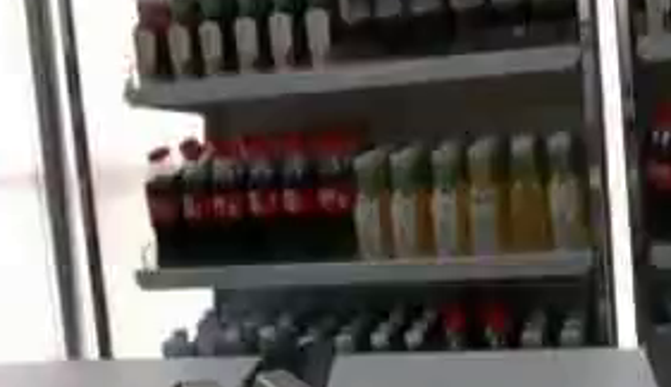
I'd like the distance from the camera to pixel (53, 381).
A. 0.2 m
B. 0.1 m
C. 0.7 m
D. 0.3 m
C. 0.7 m

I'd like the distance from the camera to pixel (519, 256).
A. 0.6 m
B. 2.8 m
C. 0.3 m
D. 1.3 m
D. 1.3 m

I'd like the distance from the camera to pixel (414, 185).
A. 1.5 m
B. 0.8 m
A. 1.5 m

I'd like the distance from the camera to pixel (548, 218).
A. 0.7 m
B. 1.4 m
B. 1.4 m

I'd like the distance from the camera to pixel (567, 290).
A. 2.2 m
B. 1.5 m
B. 1.5 m

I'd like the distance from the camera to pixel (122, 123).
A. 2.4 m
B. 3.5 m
A. 2.4 m

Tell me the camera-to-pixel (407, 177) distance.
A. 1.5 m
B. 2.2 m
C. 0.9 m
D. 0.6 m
A. 1.5 m

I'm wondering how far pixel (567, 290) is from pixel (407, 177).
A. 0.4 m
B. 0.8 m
A. 0.4 m

